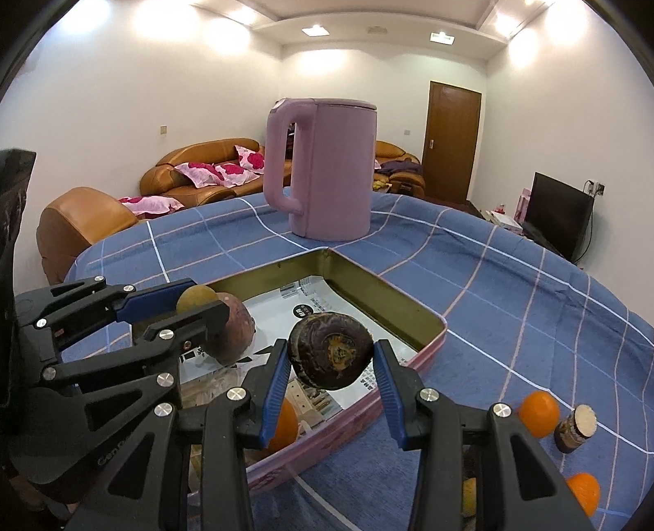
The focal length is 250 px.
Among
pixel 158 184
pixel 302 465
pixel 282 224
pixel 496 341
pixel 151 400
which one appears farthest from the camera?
pixel 158 184

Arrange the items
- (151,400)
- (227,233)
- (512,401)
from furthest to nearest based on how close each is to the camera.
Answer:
(227,233) → (512,401) → (151,400)

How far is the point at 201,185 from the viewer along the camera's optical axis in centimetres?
197.4

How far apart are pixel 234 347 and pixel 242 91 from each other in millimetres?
4001

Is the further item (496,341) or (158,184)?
(158,184)

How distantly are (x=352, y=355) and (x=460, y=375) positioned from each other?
129 millimetres

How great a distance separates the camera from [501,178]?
2.46 metres

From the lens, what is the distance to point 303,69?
3.46 metres

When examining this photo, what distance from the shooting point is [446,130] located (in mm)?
3378

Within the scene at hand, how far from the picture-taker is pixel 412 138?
11.851ft

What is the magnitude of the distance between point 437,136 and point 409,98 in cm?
78.4

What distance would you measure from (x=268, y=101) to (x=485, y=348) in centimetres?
458.1

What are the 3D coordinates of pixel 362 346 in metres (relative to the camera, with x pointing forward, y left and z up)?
(0.111, -0.016, -0.037)

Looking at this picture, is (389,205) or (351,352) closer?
(351,352)

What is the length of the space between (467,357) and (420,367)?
8.1 centimetres

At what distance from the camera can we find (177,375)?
8.1 cm

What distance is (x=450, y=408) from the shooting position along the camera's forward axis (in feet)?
0.21

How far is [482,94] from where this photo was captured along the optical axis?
2847 mm

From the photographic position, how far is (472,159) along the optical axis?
3454 mm

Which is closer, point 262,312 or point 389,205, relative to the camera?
point 262,312

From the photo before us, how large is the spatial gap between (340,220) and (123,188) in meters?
2.55

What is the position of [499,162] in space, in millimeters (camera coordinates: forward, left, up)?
(2538, -2238, 1387)

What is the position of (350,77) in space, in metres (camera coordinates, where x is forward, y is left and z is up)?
(3.364, -0.373, 3.188)
